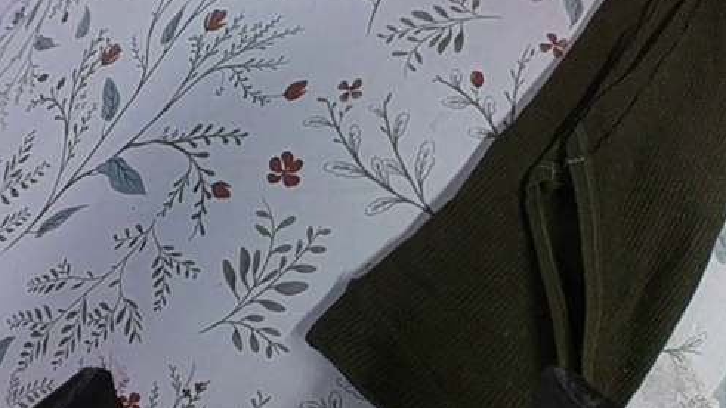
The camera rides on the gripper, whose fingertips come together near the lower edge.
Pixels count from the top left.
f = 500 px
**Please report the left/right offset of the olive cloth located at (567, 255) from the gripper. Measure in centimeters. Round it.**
8 centimeters to the right

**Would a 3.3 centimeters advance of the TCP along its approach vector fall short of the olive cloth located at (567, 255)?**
yes

